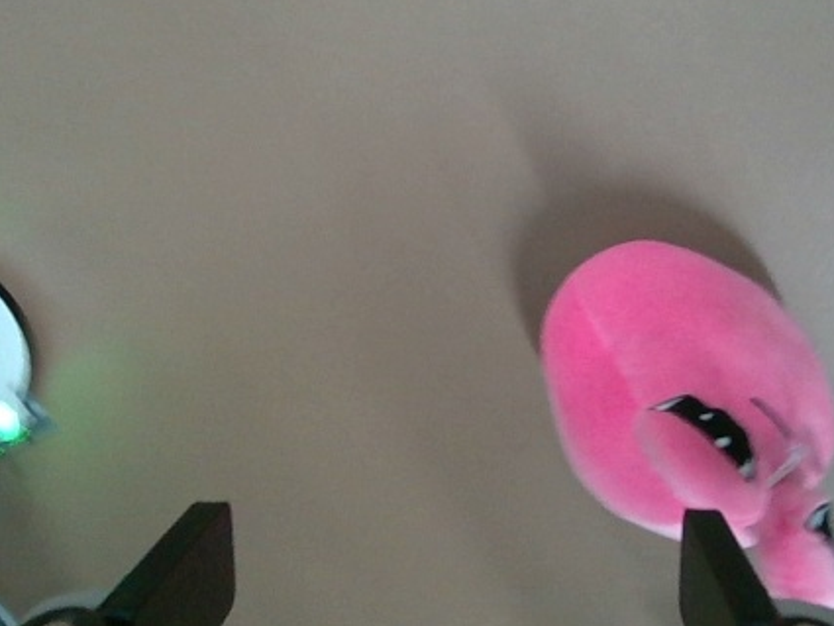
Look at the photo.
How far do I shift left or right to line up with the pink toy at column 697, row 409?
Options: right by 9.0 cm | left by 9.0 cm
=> right by 9.0 cm
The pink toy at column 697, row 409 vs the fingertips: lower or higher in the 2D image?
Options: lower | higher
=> higher
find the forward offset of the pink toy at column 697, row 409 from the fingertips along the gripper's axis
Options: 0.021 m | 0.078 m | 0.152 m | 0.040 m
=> 0.152 m
